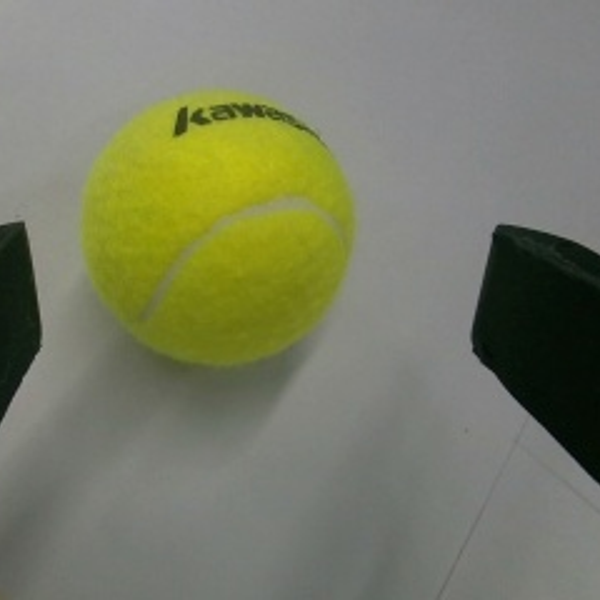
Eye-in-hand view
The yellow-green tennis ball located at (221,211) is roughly 61 millimetres across.
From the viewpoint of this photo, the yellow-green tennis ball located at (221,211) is 107 millimetres away.
